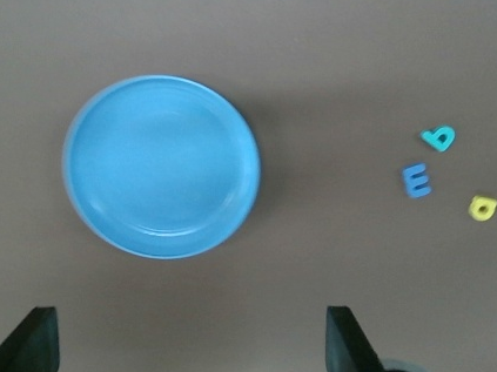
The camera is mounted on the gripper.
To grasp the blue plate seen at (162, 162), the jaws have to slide left.
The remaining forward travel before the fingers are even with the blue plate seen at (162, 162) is 32cm.
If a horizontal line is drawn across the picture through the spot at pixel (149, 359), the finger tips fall above it.
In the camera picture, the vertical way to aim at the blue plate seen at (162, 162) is up.
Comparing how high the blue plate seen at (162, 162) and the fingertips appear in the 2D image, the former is higher.
